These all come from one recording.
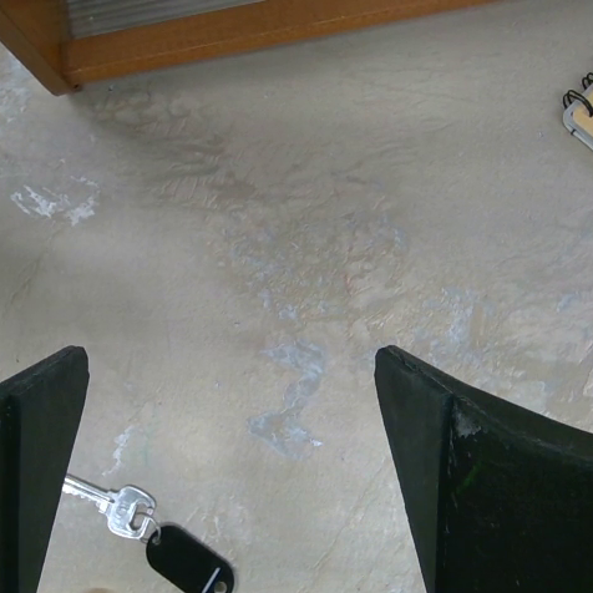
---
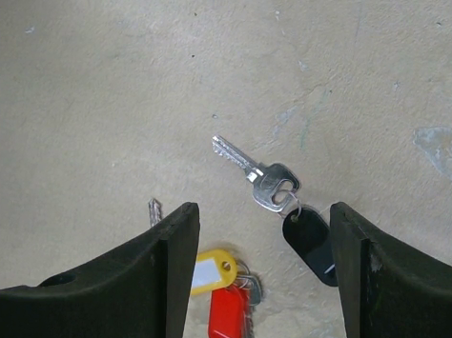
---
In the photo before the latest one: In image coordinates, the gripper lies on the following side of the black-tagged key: right.
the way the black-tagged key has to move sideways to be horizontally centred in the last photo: left.
